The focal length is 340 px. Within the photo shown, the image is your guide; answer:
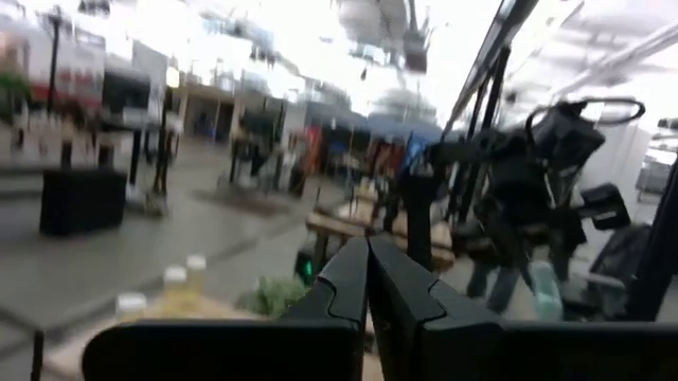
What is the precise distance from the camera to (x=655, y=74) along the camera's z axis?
143.82 inches

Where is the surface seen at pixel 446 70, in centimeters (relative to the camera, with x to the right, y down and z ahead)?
(145.1, -169.4, 470.8)

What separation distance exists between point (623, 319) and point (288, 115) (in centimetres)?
511.9

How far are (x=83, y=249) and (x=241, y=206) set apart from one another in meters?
2.205

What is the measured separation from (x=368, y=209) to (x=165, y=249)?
6.126ft

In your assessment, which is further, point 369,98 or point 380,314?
point 369,98

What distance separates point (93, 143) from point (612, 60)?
546.3 cm

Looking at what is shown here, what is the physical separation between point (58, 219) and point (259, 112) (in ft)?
10.614

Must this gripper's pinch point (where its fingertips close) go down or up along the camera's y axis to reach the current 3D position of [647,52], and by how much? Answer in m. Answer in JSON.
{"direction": "up", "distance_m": 1.463}

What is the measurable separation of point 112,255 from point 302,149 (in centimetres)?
322.9

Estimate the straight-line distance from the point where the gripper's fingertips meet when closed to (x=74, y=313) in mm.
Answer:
2411

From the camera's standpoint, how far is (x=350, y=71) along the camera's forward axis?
497.7 centimetres

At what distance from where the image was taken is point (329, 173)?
17.678 feet

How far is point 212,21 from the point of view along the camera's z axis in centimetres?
486.4

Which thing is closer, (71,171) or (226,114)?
(71,171)

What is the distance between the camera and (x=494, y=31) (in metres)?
2.535

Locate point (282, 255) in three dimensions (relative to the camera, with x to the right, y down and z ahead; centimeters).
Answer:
(-58.3, 61.8, 340.7)

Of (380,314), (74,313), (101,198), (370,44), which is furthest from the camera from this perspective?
(370,44)

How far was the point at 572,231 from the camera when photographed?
0.419 metres

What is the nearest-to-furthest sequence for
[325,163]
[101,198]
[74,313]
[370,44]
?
[74,313] → [101,198] → [370,44] → [325,163]

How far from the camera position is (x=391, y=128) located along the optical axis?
5.021 m

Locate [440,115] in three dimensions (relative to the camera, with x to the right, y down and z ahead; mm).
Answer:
(1400, -1096, 4846)

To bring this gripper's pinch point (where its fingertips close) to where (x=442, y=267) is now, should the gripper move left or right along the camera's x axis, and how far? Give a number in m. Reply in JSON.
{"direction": "right", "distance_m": 0.459}

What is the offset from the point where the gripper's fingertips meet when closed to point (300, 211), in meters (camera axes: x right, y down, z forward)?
(-0.626, 0.250, 5.083)

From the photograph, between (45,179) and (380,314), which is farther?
(45,179)

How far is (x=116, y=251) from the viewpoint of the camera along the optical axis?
272.1 centimetres

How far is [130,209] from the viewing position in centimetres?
371.8
